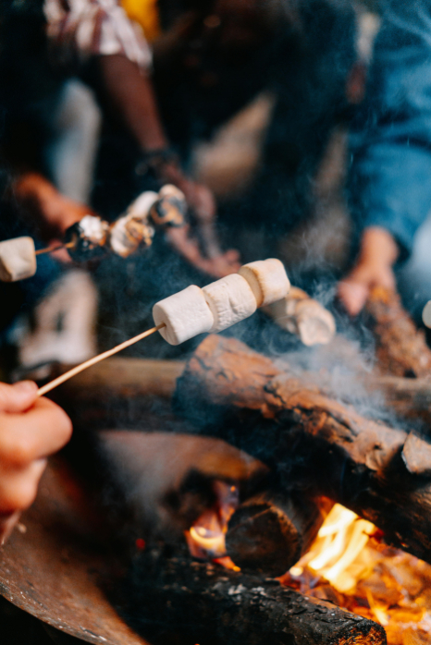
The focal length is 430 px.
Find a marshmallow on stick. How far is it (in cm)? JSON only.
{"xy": [195, 313], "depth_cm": 23.1}
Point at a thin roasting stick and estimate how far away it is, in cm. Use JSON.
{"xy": [95, 360], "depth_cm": 22.0}
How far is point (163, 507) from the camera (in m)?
0.296
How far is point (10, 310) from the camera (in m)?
0.325
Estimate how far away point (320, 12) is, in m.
0.327
